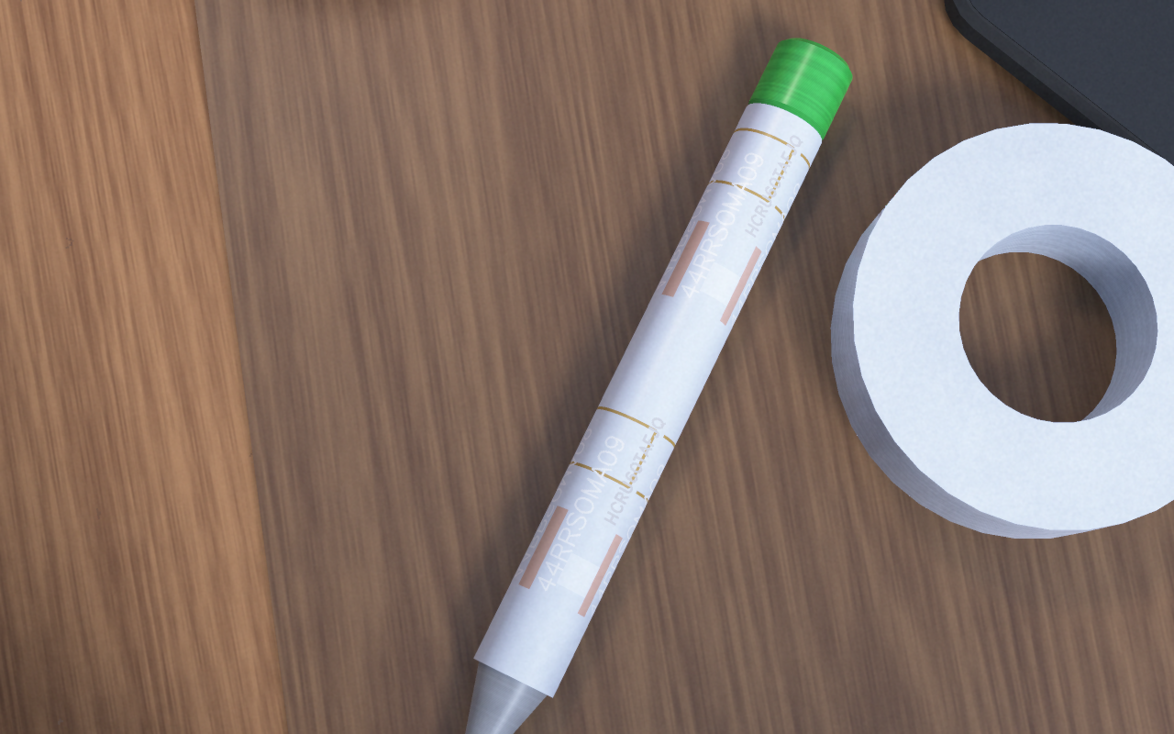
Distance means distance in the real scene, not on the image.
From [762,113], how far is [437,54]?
0.187 ft

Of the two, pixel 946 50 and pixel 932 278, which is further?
pixel 946 50

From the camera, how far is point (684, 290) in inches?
11.31

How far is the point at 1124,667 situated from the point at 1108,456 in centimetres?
3.9

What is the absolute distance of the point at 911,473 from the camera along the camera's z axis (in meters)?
0.28

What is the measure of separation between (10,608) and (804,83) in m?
0.15

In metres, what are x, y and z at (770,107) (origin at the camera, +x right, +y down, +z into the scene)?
(0.030, -0.042, 0.293)

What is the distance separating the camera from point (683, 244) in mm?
292

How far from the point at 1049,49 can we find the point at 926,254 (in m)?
0.05

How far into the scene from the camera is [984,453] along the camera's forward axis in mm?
280

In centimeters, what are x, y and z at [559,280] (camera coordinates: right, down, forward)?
(-0.5, -1.5, 30.0)

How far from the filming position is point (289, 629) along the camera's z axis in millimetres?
288

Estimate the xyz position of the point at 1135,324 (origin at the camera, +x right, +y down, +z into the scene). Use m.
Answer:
(0.090, -0.007, 0.294)

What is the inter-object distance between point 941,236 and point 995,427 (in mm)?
31

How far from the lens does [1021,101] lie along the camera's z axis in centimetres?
31.0

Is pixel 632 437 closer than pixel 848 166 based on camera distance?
Yes

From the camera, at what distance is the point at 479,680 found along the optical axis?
279 millimetres

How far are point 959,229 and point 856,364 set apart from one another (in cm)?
2.7

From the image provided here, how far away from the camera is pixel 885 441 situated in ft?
0.93

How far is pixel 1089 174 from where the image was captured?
0.945 ft
